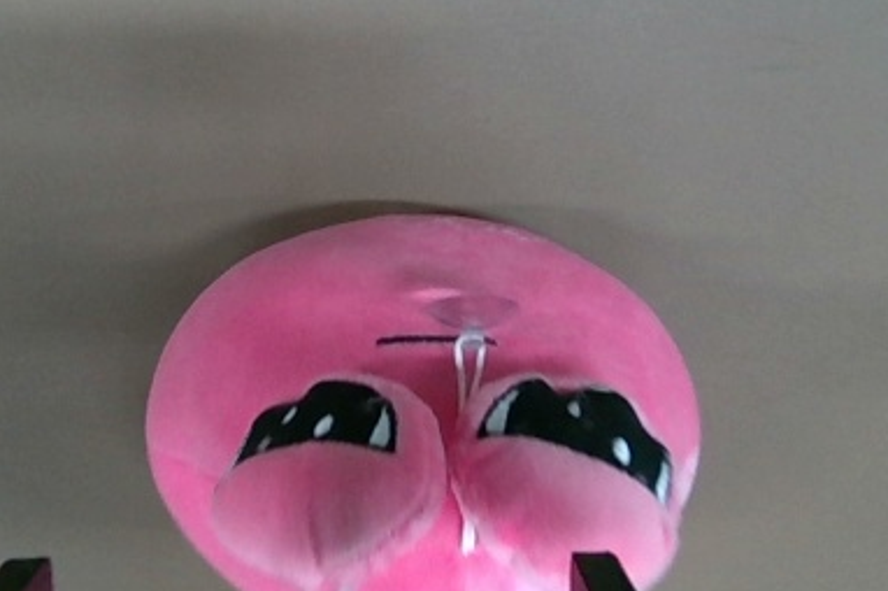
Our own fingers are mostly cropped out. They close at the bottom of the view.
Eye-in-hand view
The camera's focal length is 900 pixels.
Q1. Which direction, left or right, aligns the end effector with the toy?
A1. right

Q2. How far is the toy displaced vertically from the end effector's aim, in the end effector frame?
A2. 0.5 in up

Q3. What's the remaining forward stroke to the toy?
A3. 2.4 in

